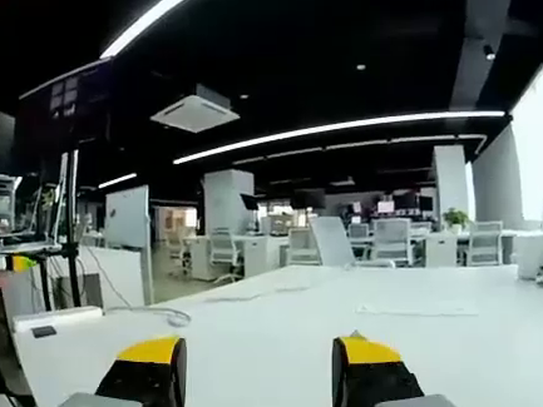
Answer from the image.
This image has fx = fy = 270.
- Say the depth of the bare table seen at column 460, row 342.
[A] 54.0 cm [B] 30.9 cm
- B
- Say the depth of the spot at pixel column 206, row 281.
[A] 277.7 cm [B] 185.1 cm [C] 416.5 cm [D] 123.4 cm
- C
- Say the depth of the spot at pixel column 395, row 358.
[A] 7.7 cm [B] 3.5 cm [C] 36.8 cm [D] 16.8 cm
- A
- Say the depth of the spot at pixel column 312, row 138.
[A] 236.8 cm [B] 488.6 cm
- B
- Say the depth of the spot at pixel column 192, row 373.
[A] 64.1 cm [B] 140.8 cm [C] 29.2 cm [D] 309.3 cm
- C
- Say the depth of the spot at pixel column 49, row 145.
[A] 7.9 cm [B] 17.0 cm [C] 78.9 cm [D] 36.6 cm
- C
